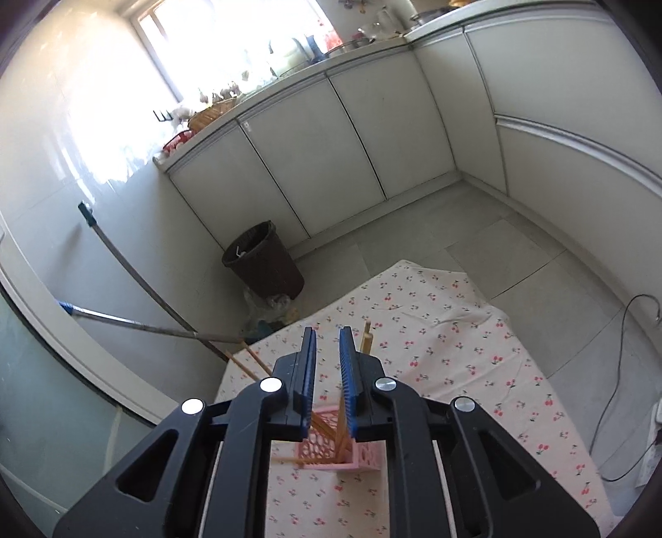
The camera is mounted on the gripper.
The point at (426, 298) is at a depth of 42.7 cm.
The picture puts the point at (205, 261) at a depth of 100.2 cm.
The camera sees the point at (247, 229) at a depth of 114.0 cm.
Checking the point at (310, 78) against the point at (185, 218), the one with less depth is the point at (310, 78).
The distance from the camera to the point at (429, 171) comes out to 108.0 cm.
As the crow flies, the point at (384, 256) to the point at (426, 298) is 59.5 cm.
